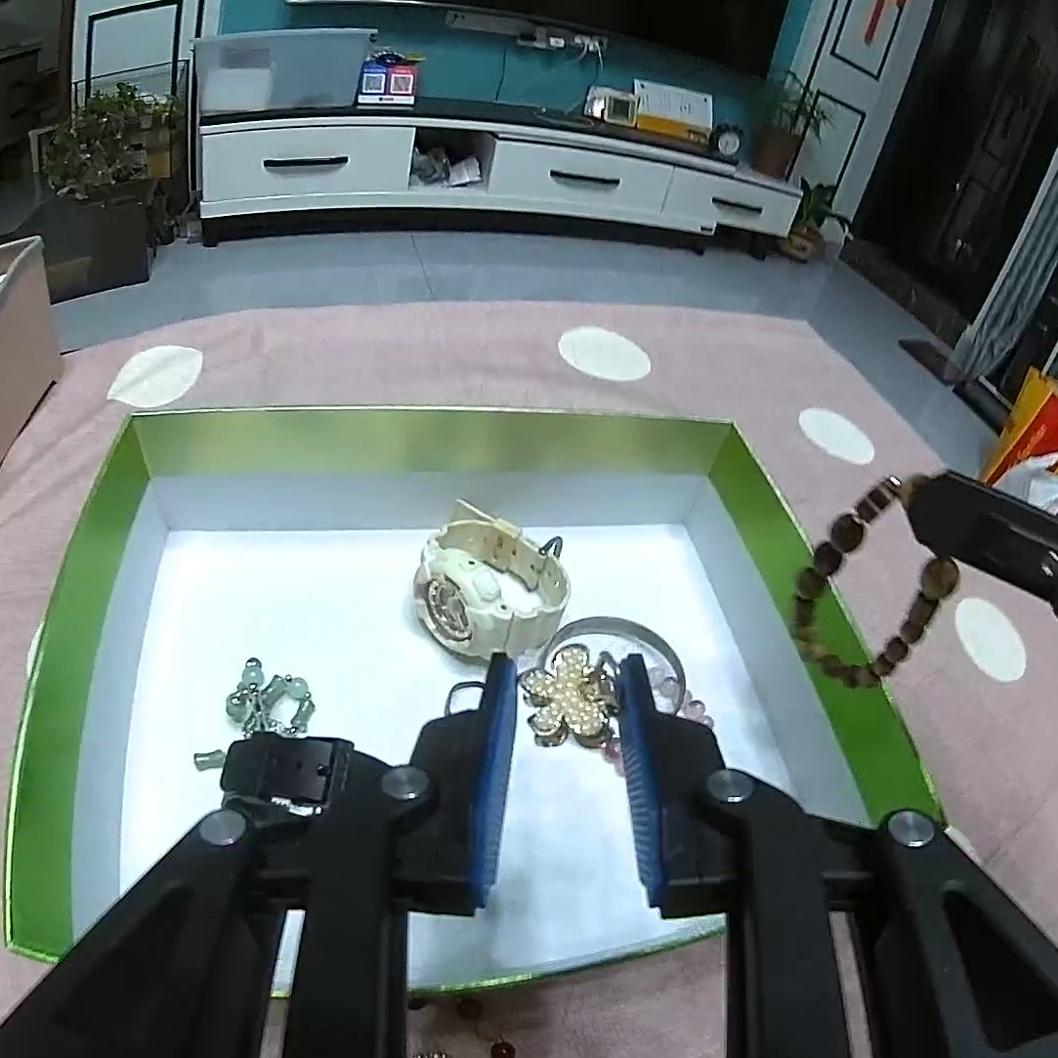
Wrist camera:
Operator: What's the distance from my viewpoint to the cream watch?
[A] 38.7 cm [B] 21.9 cm [C] 68.3 cm
Robot: B
Operator: What's the actual width across the cream watch?
[A] 5.9 cm [B] 3.0 cm
Robot: A
